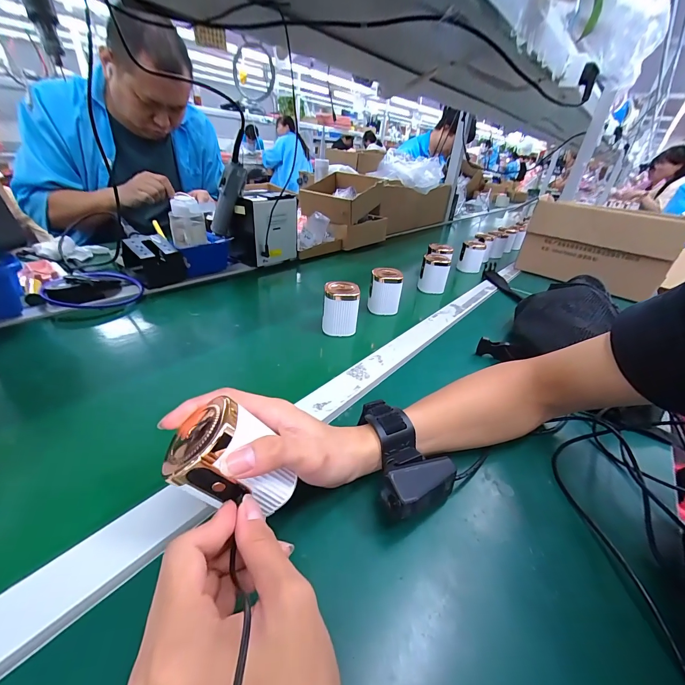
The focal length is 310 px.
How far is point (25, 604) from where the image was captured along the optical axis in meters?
0.190

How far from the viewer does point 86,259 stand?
2.224 ft

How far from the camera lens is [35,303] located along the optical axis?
0.497 meters

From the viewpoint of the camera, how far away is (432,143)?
188.1 centimetres

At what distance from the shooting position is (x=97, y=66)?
2.413 feet

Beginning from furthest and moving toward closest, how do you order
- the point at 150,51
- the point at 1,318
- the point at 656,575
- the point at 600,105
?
1. the point at 600,105
2. the point at 150,51
3. the point at 1,318
4. the point at 656,575

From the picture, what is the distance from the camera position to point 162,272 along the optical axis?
0.640 meters

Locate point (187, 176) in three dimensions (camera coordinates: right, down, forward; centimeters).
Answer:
(-48.3, -51.5, 97.8)

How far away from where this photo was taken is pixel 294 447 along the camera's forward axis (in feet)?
0.651

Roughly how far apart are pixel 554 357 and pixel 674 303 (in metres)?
0.101

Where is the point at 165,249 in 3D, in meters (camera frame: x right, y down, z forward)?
(-0.328, -0.173, 0.584)

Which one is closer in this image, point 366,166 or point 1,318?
point 1,318

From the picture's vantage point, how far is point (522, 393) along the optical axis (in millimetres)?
312

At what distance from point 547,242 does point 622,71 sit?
0.339 m

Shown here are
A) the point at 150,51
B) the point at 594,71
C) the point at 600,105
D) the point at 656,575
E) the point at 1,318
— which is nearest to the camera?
the point at 656,575

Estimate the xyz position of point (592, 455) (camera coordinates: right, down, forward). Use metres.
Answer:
(0.263, 0.118, 0.331)

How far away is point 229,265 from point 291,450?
60.3cm

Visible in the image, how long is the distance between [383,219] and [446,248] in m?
0.307

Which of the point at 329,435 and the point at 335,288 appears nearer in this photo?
the point at 329,435

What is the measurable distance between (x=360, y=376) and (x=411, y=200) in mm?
905

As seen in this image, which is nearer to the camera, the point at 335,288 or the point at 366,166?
the point at 335,288

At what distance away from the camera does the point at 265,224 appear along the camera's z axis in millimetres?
669

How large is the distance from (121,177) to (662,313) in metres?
1.279
